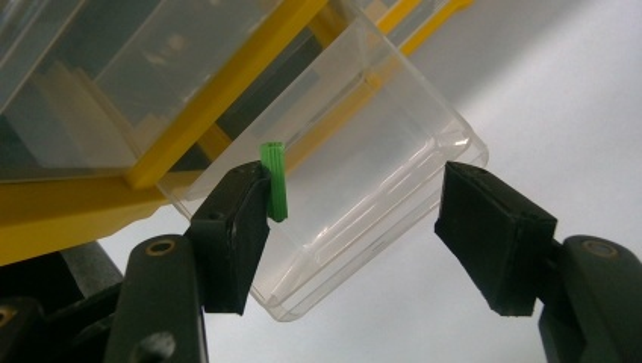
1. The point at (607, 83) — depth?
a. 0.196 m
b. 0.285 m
b. 0.285 m
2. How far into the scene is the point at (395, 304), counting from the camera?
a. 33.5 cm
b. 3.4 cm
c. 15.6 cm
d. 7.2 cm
a. 33.5 cm
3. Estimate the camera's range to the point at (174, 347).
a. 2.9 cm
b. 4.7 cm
b. 4.7 cm
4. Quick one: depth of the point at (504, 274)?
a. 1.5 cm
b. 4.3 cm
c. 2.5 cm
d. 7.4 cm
d. 7.4 cm
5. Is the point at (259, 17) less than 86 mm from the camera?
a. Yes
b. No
b. No
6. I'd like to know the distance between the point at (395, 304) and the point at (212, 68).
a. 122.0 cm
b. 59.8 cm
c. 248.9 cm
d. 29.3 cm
d. 29.3 cm
